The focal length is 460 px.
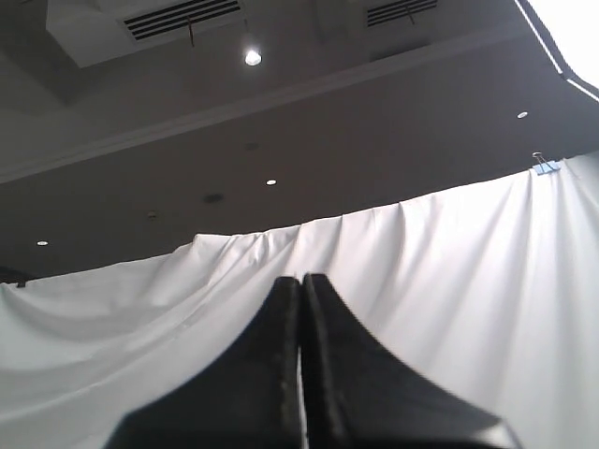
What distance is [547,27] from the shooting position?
104.0cm

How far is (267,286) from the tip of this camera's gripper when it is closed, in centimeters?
97.1

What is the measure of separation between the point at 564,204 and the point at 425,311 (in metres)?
0.418

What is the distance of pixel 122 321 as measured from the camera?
40.90 inches

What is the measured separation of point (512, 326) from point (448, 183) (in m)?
4.251

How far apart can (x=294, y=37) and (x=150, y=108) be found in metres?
1.249

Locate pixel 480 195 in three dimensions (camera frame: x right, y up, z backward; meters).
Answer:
(0.442, 0.018, -1.120)

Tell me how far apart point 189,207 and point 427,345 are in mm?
3862

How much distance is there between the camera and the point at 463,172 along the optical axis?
190.17 inches

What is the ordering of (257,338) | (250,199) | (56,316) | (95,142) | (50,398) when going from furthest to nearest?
(250,199)
(95,142)
(56,316)
(50,398)
(257,338)

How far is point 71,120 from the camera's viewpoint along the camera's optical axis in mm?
3585

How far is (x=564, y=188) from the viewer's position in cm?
108.9

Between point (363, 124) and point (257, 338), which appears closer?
point (257, 338)

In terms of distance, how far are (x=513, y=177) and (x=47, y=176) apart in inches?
150.89

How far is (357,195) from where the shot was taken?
4861 mm

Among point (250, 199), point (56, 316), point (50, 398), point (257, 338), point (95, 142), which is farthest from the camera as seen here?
point (250, 199)

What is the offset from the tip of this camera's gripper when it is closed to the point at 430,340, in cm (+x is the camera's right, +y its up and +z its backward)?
(27.1, -24.7, -82.9)

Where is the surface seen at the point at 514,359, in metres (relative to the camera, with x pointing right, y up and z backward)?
(0.412, -0.298, -0.887)

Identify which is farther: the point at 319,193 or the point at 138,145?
the point at 319,193

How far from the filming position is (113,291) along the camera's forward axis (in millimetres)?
1101

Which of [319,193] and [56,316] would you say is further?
[319,193]

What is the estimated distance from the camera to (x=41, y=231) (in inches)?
176.83

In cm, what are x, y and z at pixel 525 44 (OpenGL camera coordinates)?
(178.7, 125.1, -365.6)

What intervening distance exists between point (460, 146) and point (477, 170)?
55.1 centimetres

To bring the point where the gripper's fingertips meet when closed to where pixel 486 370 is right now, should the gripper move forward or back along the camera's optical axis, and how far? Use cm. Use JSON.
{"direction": "forward", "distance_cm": 76.9}

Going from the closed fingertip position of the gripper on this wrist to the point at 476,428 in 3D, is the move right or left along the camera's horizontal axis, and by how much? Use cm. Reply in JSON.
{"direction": "right", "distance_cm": 1.9}

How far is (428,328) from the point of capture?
37.83 inches
